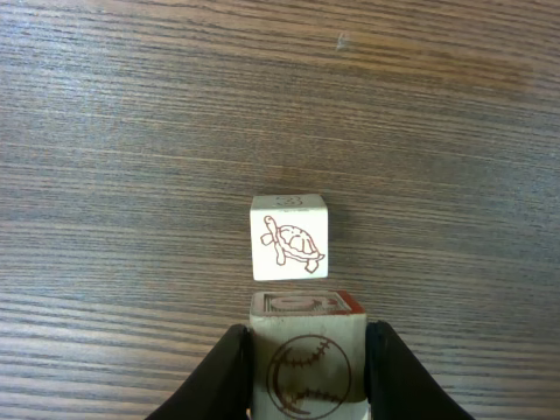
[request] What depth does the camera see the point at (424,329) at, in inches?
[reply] 7.5 inches
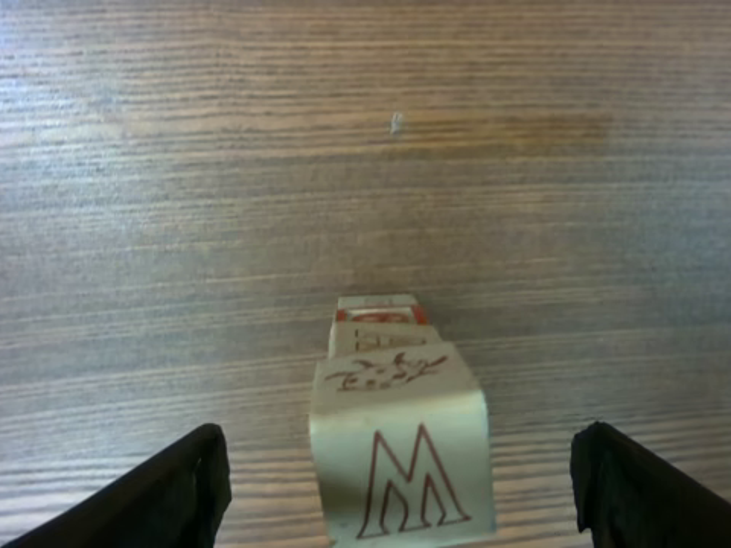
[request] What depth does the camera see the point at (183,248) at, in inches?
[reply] 7.7 inches
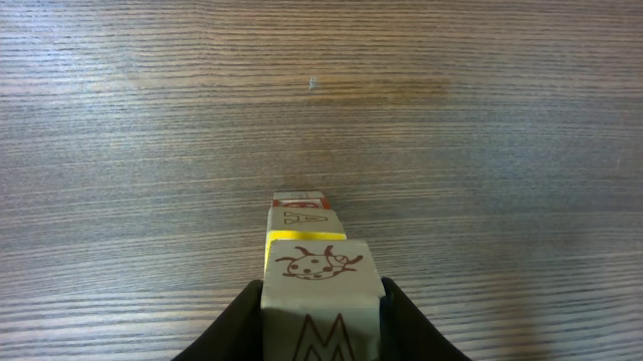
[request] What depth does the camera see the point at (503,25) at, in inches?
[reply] 8.0 inches
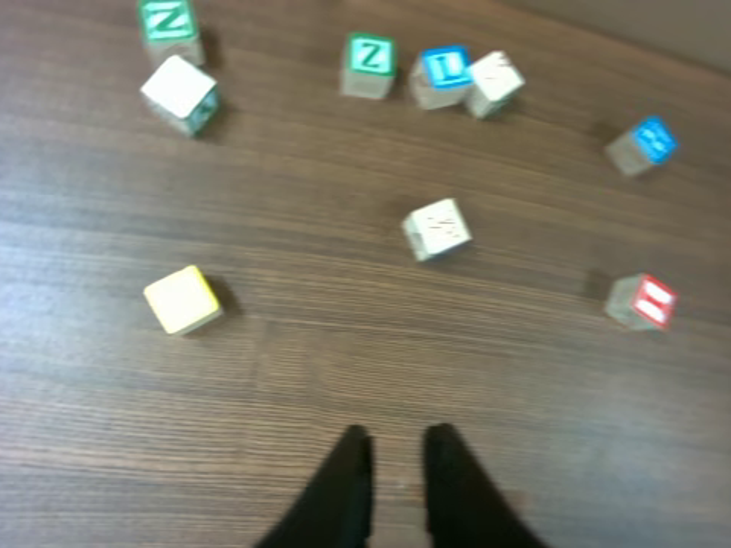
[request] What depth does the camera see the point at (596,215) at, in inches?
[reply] 14.7 inches
